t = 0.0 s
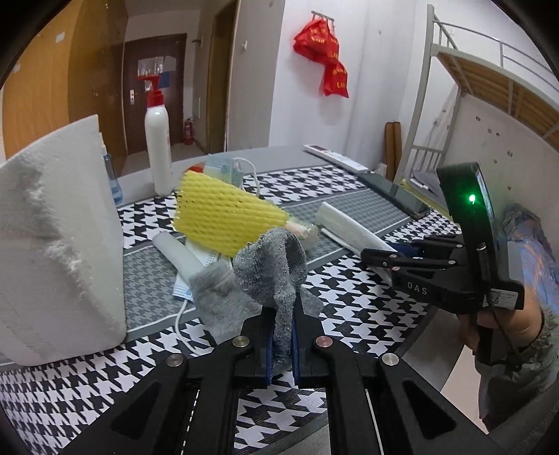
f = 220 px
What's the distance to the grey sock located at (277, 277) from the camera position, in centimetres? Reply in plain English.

The grey sock located at (277, 277) sits about 8.4 centimeters away.

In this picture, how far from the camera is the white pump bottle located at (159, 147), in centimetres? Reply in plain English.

It's about 26.0 centimeters away.

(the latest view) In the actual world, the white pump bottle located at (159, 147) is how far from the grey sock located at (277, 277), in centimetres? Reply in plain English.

Close to 29.5 centimeters.

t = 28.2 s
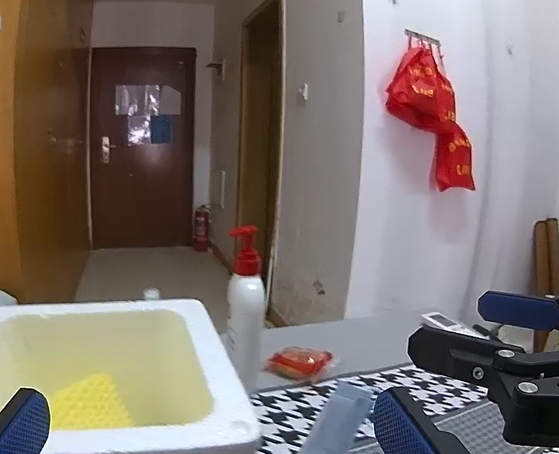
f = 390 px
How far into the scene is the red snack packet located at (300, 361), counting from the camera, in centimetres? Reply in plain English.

Close to 49.1 centimeters.

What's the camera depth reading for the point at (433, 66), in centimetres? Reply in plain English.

143.4 centimeters.

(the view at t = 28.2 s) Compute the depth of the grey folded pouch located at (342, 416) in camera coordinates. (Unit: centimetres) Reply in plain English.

I'd estimate 31.8 centimeters.

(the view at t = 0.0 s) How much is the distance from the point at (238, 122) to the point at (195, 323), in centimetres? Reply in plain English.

I get 188.0 centimeters.

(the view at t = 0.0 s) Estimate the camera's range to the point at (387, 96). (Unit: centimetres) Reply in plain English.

The point at (387, 96) sits about 155.8 centimeters away.

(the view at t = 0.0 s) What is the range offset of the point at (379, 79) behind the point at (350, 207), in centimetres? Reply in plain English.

That's about 105.5 centimeters.

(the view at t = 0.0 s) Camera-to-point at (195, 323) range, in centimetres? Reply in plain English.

Its depth is about 16.1 centimeters.

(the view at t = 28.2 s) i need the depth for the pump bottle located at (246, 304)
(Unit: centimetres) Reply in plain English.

It's roughly 41.6 centimeters from the lens.

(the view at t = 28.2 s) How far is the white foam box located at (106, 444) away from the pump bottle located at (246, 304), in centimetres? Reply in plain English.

About 28.1 centimeters apart.

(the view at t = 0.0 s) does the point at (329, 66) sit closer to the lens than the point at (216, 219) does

no

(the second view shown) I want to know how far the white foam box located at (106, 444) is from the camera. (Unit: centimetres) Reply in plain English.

The camera is 13.8 centimeters from the white foam box located at (106, 444).

